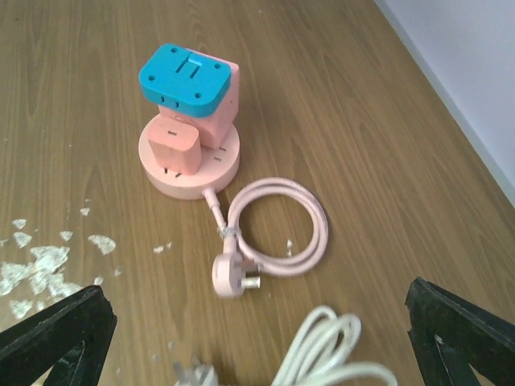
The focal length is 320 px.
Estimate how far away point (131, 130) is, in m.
0.353
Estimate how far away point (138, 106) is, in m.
0.369
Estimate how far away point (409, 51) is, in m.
0.455
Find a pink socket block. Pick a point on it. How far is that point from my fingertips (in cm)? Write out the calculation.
Where the fingertips would meet: at (260, 302), depth ≈ 9.6 cm
Pink socket block: at (174, 140), depth ≈ 26.6 cm
Ahead = object depth - fingertip depth = 26.6 - 9.6 = 17.0 cm
Right of the fingertips ≈ -7.2 cm
Down from the fingertips ≈ -7.9 cm
Total distance = √(ahead² + right² + down²) = √(17.0² + (-7.2)² + (-7.9)²) = 20.1 cm
